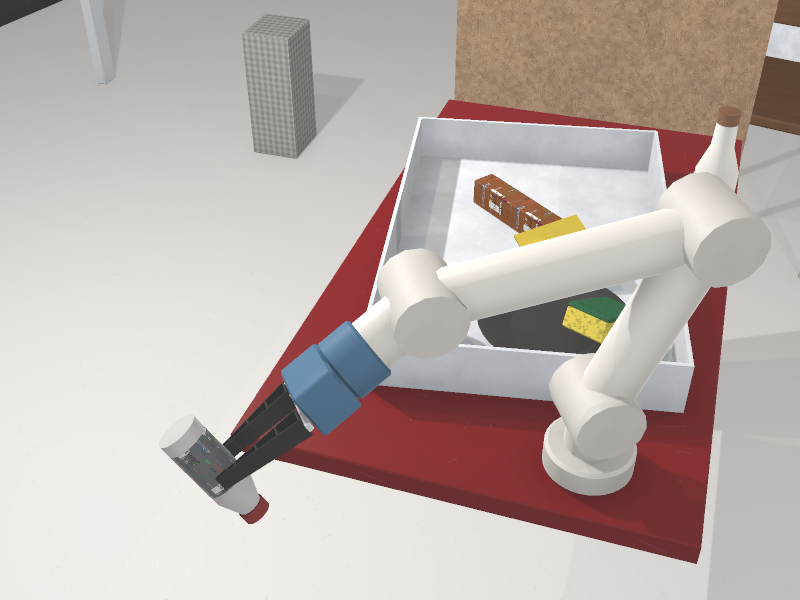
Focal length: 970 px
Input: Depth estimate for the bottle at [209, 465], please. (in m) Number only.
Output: 0.97
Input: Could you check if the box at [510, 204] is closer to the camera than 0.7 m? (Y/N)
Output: N
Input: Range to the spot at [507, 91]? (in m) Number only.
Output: 1.92
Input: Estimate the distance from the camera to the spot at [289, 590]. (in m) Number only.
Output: 1.94
